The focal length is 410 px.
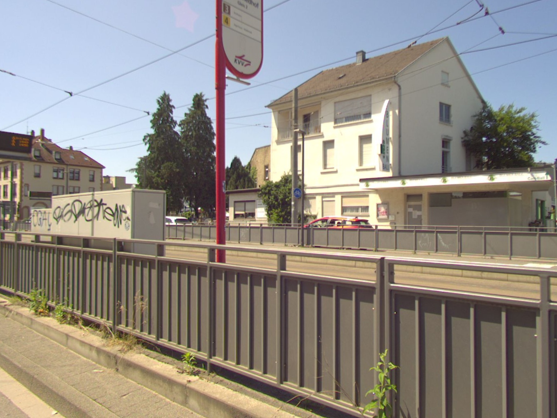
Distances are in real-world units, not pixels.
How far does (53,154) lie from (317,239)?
74.9m

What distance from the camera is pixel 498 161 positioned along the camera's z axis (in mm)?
28780

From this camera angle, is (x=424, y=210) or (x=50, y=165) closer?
(x=424, y=210)

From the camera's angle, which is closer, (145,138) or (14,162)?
(14,162)

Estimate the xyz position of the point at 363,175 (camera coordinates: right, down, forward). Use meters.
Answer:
(5.68, -2.15, 27.23)

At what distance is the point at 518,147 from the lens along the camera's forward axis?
96.8ft

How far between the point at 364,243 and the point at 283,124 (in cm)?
1990

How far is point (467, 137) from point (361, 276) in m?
24.2

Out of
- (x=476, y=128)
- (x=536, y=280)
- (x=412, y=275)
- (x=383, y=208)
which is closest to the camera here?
(x=536, y=280)

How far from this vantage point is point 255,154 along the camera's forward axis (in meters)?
64.8

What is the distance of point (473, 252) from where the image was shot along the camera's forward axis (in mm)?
12336

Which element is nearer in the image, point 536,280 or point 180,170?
point 536,280

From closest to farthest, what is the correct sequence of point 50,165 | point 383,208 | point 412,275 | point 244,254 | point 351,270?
1. point 412,275
2. point 351,270
3. point 244,254
4. point 383,208
5. point 50,165

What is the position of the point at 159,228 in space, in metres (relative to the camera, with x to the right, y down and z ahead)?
(-1.18, 0.19, 4.09)

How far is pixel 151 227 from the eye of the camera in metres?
4.02

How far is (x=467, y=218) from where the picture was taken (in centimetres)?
2288

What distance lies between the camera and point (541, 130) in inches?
1135

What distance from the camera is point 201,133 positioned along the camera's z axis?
51.3 m

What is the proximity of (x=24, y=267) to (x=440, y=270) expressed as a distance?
888cm

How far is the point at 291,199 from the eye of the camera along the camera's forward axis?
30.8 m

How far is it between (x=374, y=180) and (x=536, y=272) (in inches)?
612

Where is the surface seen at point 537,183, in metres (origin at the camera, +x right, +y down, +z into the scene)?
(13.68, -1.30, 21.36)

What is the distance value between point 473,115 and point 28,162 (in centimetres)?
3027
